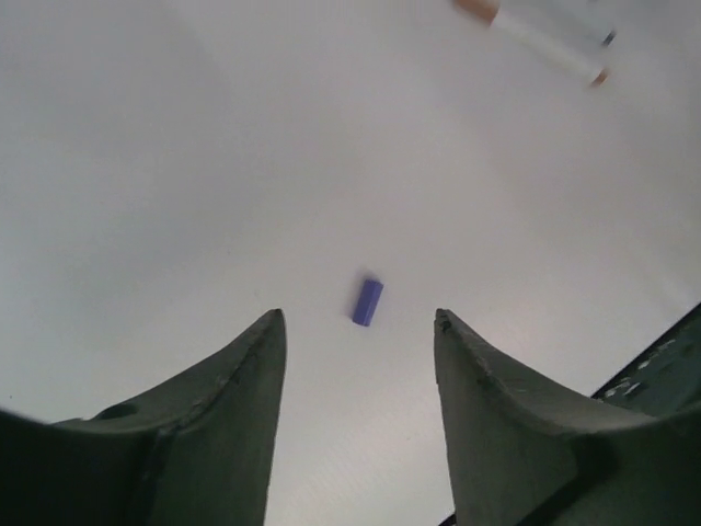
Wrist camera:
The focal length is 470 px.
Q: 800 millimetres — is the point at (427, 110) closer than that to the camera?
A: yes
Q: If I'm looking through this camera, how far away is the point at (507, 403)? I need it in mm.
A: 76 millimetres
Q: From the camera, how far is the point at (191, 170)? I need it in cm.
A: 30.3 centimetres
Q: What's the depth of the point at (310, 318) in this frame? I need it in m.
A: 0.309 metres
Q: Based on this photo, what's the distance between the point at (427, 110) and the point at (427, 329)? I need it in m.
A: 0.150 metres
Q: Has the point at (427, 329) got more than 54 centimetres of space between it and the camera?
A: no
